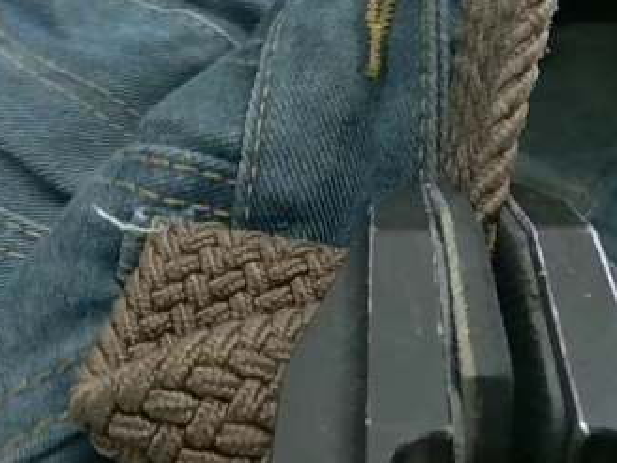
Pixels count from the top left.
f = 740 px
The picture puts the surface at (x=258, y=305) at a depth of 0.096 m.
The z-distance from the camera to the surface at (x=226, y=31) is 0.210 m.
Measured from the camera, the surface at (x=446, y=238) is 0.074 m away.
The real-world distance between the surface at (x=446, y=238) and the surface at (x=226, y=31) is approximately 0.151 m.
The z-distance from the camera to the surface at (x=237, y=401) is 0.084 m.
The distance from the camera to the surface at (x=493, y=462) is 0.063 m.
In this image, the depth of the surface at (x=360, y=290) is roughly 0.070 m.
